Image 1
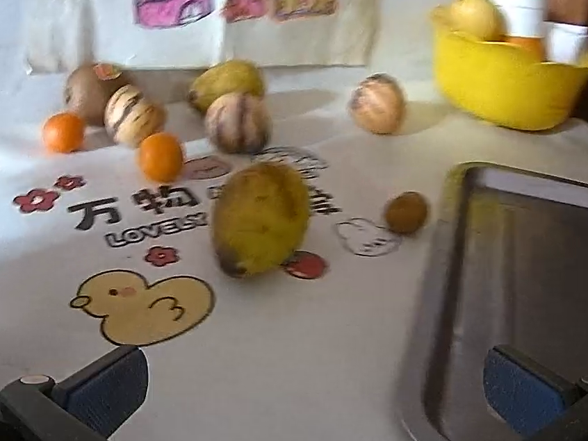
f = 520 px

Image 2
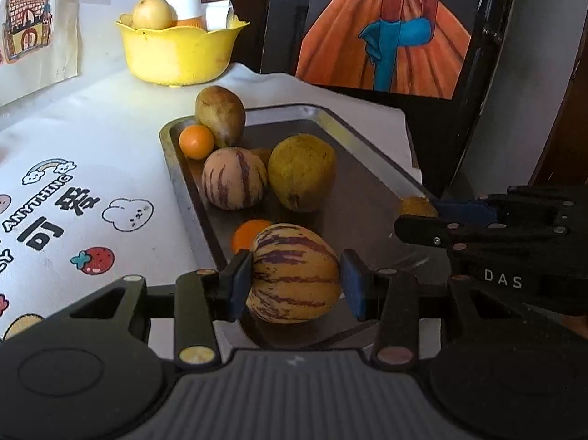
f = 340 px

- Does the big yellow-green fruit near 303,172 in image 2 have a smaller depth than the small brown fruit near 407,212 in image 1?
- yes
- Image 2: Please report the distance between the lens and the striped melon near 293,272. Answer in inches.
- ~6 in
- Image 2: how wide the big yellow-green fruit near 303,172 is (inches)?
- ~2 in
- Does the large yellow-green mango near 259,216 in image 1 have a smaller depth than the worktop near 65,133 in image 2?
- yes
